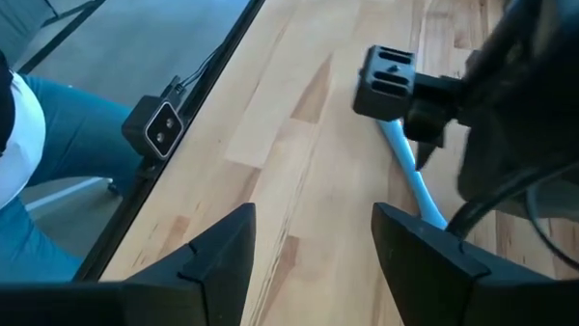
point (x=439, y=189) distance from lens: 297 millimetres
measured depth of point (x=527, y=86): 99 millimetres
extra camera distance point (x=25, y=73) compared to point (x=218, y=124): 1287 millimetres
